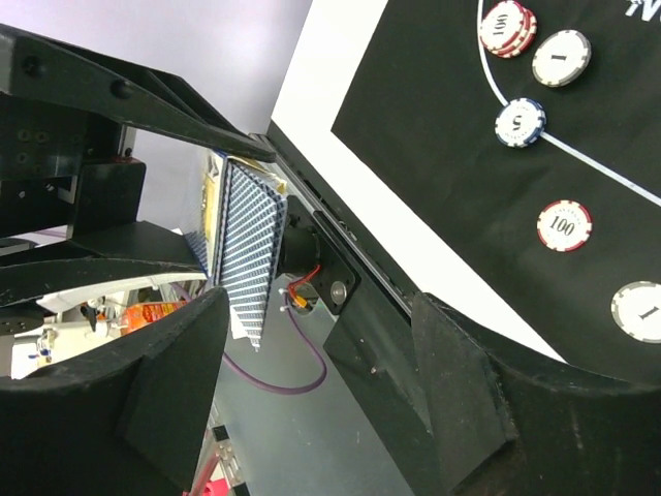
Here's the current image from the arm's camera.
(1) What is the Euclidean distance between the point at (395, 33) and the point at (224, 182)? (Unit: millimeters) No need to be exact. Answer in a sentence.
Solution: The point at (395, 33) and the point at (224, 182) sit about 374 mm from each other.
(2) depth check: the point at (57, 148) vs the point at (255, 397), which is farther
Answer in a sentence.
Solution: Comparing the point at (255, 397) and the point at (57, 148), the more distant object is the point at (255, 397).
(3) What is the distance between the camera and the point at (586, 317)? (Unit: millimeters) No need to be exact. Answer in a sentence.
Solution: From the viewpoint of this photo, the point at (586, 317) is 305 mm away.
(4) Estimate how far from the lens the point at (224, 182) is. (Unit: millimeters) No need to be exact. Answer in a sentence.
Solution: The image puts the point at (224, 182) at a depth of 189 mm.
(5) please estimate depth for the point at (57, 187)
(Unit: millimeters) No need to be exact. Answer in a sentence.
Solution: From the lens, the point at (57, 187) is about 212 mm away.
